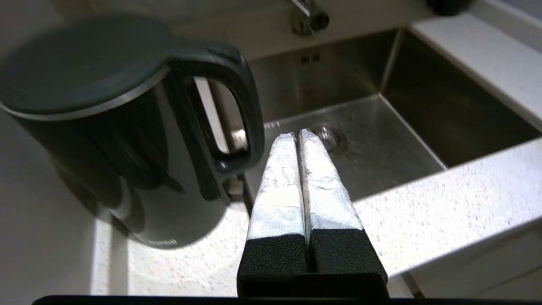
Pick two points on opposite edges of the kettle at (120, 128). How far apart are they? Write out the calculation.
Real span ≈ 15.1 cm
Edge pixels: (75, 179), (200, 41)
Apparent span = sqrt((200 - 75)^2 + (179 - 41)^2) = 186 px
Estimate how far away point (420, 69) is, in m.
0.656
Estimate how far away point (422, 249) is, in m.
0.324
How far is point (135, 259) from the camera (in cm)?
33.2
